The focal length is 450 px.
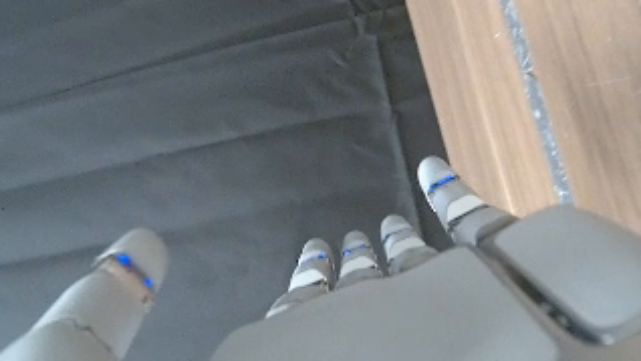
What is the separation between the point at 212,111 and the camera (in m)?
0.548

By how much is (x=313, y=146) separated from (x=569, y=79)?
34.3cm

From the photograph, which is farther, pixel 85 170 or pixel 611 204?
pixel 85 170

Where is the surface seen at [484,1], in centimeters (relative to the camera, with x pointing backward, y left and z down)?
(-30.2, -11.3, -11.3)

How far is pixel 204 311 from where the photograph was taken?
53.0cm

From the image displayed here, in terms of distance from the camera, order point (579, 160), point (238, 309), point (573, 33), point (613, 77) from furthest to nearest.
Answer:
point (238, 309) > point (579, 160) > point (573, 33) > point (613, 77)

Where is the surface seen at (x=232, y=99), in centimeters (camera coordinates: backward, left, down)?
(-54.8, 10.4, -9.0)

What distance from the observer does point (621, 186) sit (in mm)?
199

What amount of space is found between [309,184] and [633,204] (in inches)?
14.64

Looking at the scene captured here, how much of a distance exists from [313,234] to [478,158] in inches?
8.25

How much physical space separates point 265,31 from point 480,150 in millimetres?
297

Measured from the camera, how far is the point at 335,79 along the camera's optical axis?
1.774ft

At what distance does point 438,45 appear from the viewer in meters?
0.446

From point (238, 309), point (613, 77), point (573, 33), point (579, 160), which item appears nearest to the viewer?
point (613, 77)

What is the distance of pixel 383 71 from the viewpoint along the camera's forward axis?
53.8 centimetres

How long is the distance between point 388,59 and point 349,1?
3.22 inches

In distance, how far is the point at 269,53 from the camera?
21.60 inches

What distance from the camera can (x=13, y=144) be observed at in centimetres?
56.4

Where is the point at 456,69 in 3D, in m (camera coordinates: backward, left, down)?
(-0.403, -0.125, -0.093)

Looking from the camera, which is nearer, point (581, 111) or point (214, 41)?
point (581, 111)

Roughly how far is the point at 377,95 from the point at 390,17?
0.297ft

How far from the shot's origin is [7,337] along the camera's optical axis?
1.788 feet

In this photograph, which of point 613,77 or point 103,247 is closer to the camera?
point 613,77
